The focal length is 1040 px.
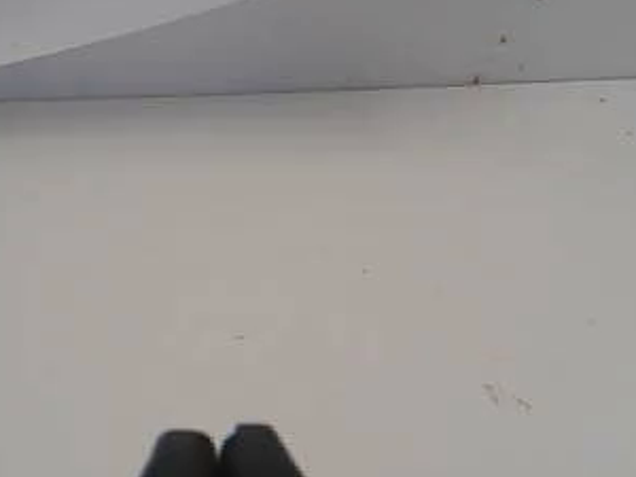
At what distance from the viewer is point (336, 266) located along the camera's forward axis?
1.642 ft

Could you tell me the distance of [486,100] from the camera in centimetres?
67.9

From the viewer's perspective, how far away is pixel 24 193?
0.550m

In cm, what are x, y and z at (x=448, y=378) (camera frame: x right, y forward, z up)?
(5.2, 42.9, -5.7)

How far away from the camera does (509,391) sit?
16.70 inches

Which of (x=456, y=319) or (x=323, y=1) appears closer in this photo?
(x=456, y=319)

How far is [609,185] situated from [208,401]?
281mm

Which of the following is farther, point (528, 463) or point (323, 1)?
point (323, 1)

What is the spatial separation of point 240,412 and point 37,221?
183 mm

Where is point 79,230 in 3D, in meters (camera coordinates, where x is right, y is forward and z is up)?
(-0.121, 0.519, 0.004)

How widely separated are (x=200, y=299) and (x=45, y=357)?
0.077m

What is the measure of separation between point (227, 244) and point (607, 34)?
1.063 ft

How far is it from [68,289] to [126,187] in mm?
102

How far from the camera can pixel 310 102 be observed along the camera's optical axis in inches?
26.42

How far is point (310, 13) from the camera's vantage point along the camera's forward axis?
2.092ft

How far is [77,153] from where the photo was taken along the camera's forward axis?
596mm

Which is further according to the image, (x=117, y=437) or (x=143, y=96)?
(x=143, y=96)

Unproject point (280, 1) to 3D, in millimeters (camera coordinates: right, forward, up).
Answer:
(-23, 629, 142)

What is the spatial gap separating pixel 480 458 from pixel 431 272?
12.8cm

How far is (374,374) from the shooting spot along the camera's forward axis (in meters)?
0.429

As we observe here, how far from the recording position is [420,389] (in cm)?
42.2
